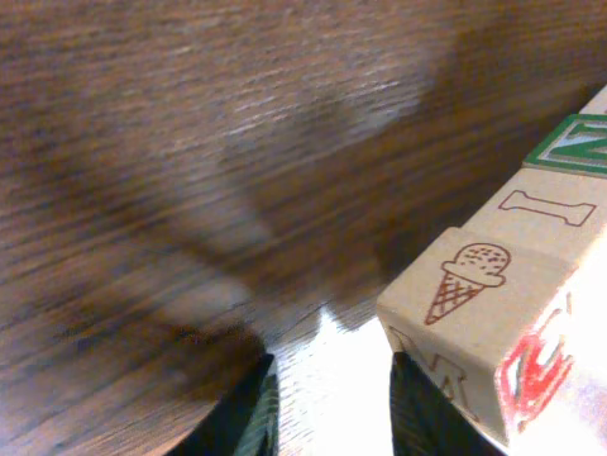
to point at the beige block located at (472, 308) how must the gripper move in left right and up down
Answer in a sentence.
To line the gripper up with the beige block located at (472, 308), it should move 1.1 inches to the right and 0.9 inches up.
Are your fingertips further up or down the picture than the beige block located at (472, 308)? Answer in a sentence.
The fingertips are further down in the picture.
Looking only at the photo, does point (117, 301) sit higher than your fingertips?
Yes.
